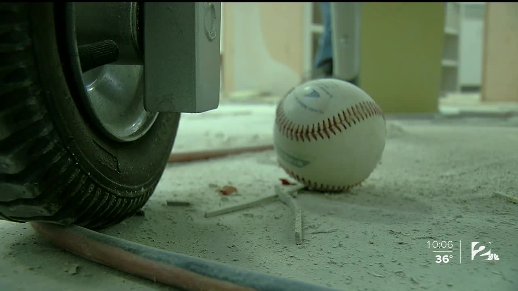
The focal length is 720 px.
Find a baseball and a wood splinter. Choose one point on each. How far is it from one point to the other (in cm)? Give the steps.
Baseball: pixel (328, 134), depth ≈ 45.0 cm
Wood splinter: pixel (242, 206), depth ≈ 44.2 cm
Difference in the image plane ≈ 7.0 cm
Depth difference = 45.0 - 44.2 = 0.8 cm
Straight-line distance = sqrt(difference in the image plane^2 + depth difference^2) = sqrt(7.0^2 + 0.8^2) = 7.0 cm
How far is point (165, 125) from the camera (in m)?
0.424
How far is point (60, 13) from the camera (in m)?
0.333
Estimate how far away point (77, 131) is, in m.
0.343
